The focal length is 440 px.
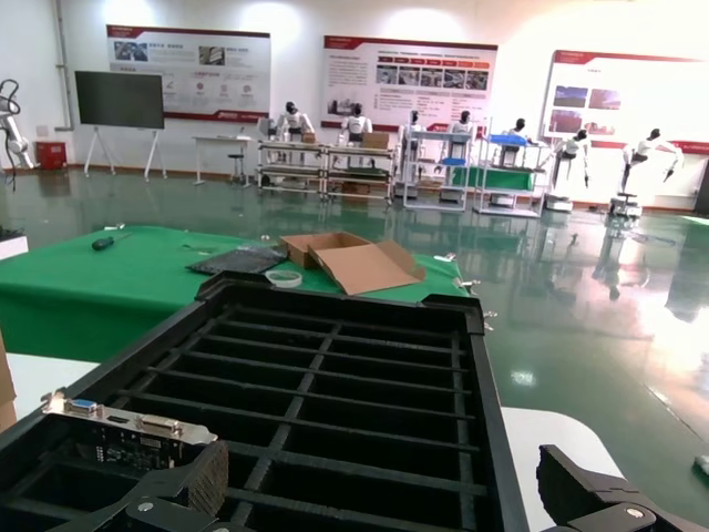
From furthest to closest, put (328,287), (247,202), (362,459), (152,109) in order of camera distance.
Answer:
(152,109) → (247,202) → (328,287) → (362,459)

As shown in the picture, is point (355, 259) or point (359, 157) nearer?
point (355, 259)

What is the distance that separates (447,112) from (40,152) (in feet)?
21.762

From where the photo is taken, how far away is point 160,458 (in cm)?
28.9

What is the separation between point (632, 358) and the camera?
2.990 metres

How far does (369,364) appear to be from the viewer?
1.451 feet

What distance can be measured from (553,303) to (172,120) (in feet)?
22.110

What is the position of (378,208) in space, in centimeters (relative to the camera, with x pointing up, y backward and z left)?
(91.0, -661.3, -32.8)

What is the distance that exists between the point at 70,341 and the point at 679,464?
2.531 meters

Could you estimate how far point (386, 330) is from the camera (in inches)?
20.34

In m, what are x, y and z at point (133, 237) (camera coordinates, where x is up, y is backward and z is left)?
(0.100, -1.388, 0.718)

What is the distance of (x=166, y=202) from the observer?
18.623 ft

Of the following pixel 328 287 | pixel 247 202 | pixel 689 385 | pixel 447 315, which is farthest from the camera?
pixel 247 202

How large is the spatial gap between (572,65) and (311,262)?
290.79 inches

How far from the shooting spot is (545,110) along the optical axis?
23.429ft

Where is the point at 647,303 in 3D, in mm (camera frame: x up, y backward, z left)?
(-324, -4057, -2745)

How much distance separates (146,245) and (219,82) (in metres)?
6.993

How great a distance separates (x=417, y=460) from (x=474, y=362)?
0.124 metres

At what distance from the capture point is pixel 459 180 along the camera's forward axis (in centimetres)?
689.9

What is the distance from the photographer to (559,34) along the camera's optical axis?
685.8 centimetres

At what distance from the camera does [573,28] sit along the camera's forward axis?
681.5 centimetres

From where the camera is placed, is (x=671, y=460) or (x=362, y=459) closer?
(x=362, y=459)
